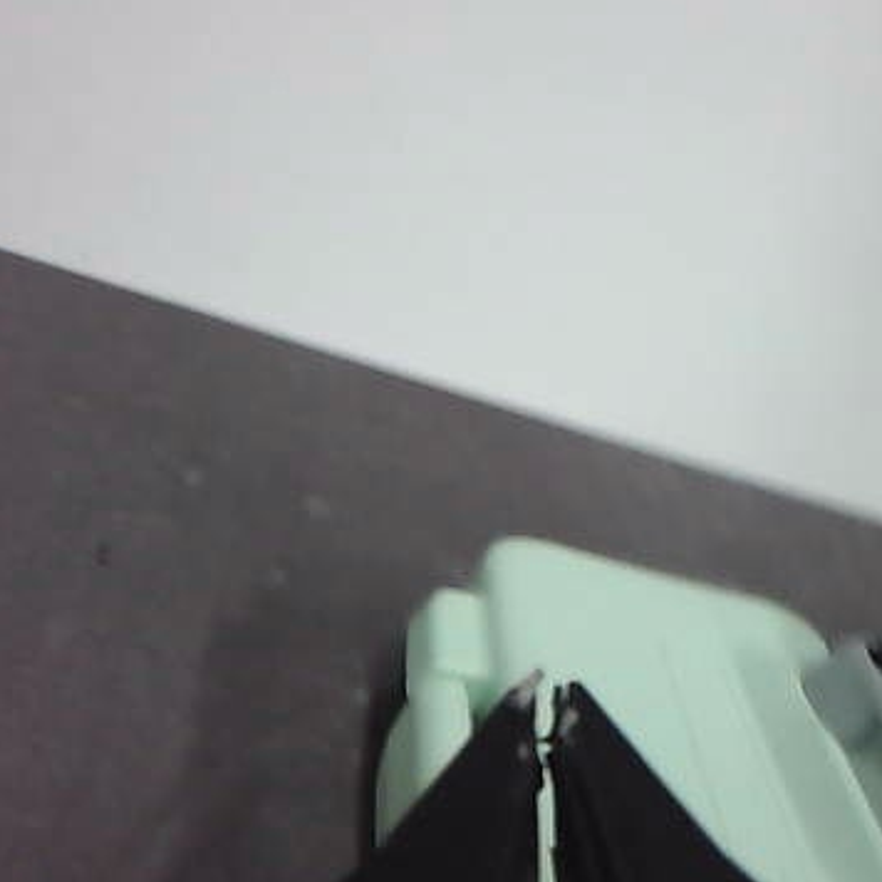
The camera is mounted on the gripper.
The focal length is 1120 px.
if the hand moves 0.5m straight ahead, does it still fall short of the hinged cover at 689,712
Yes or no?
no
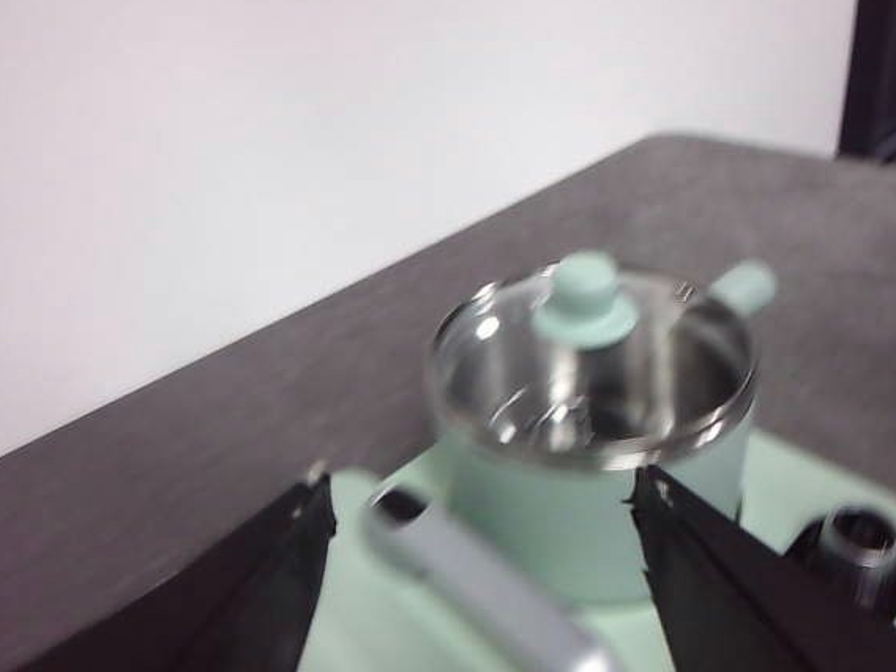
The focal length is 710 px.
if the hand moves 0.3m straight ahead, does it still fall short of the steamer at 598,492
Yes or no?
no
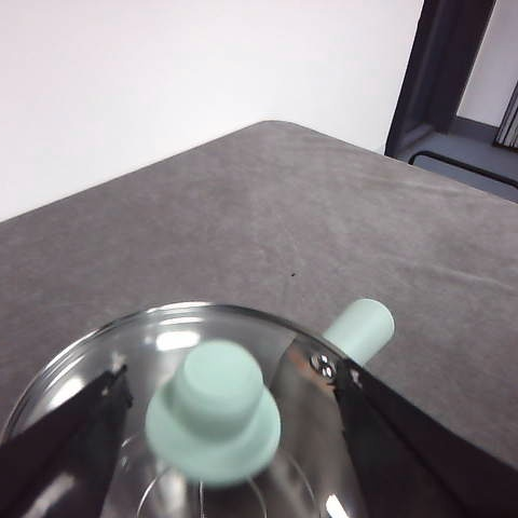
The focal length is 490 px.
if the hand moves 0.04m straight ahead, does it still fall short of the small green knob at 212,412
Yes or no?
no
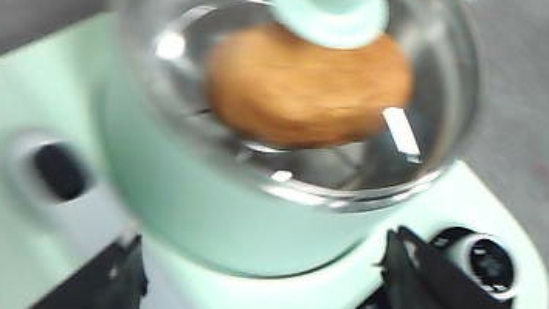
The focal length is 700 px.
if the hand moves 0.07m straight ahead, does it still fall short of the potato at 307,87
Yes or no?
yes
